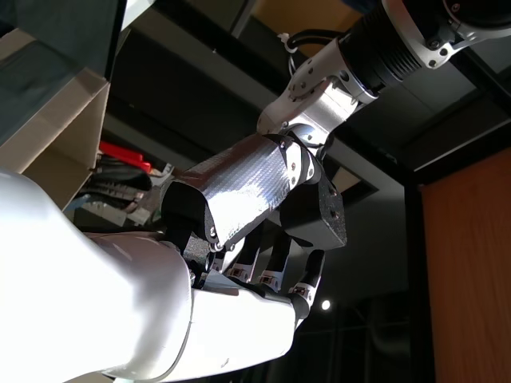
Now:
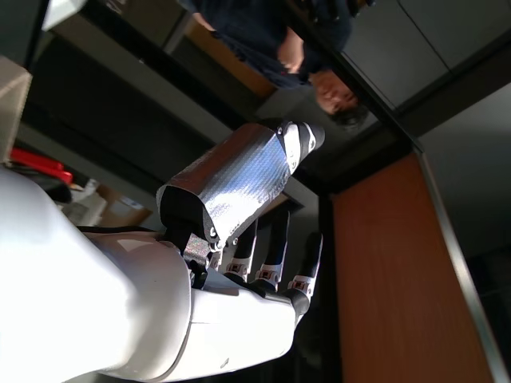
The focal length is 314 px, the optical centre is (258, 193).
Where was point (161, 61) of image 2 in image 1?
[233, 48]
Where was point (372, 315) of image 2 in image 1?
[476, 332]
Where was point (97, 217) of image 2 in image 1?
hidden
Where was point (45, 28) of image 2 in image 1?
[123, 28]
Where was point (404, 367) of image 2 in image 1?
out of view
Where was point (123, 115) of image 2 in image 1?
[194, 101]
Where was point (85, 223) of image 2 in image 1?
hidden
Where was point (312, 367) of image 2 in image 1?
[385, 355]
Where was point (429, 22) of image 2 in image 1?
out of view
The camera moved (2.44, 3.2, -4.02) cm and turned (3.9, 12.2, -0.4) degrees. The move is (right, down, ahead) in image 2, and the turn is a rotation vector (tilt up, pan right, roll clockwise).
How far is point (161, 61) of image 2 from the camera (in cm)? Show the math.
Same point in image 1: (233, 48)
Lens distortion: small
Corrected for the turn = (233, 48) rotated by (-3.9, -12.2, 0.4) degrees = (166, 68)
Disparity in y = 68 - 61 = 7 px, too small to triangulate
Depth by eye ≈ 69.2 cm
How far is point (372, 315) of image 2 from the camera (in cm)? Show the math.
Same point in image 1: (476, 332)
Lens distortion: small
Corrected for the turn = (476, 332) rotated by (-3.9, -12.2, 0.4) degrees = (392, 342)
Disparity in y = 342 - 315 = 27 px
Pixels from centre = 342 - 193 = 149 px
Depth = (focal length * move down - pixels from centre * move ahead) / disparity = (314 * 3.2 - 149 * (-4.02)) / 27 = (1004.8 - (-598.98)) / 27 = 1603.78 / 27 = 59.4 cm
